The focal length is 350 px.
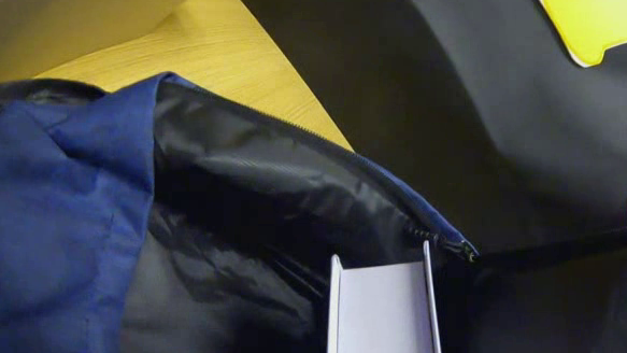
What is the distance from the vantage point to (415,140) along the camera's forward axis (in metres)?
0.434

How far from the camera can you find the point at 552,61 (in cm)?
33.8

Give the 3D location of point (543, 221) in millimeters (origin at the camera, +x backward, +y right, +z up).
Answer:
(-411, 333, -59)

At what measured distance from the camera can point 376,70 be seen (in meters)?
0.408

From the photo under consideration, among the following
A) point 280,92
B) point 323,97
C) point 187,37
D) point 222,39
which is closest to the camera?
point 187,37

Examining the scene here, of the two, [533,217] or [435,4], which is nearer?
[435,4]

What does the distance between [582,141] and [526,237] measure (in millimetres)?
191

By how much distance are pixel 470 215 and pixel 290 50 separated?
1.207 feet

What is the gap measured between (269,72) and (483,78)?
9.98 inches

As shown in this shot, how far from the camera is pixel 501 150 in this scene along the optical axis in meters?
0.396

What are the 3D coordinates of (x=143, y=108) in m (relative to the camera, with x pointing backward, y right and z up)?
(-0.119, -0.067, 0.034)

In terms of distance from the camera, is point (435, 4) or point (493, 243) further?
point (493, 243)

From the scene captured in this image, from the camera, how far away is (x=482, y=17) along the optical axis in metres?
0.343

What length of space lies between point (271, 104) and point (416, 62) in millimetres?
181

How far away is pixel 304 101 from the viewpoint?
0.425 meters

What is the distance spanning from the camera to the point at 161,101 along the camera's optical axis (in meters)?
0.129

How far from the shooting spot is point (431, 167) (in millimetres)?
443

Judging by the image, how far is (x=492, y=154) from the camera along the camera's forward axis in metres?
0.404

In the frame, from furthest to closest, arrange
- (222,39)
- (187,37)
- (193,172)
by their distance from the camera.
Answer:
(222,39) > (187,37) > (193,172)

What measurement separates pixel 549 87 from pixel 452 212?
0.820 ft

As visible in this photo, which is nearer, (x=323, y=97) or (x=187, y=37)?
(x=187, y=37)

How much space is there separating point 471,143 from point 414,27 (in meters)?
0.187

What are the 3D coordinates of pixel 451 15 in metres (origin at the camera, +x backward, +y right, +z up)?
(-0.352, 0.146, 0.235)
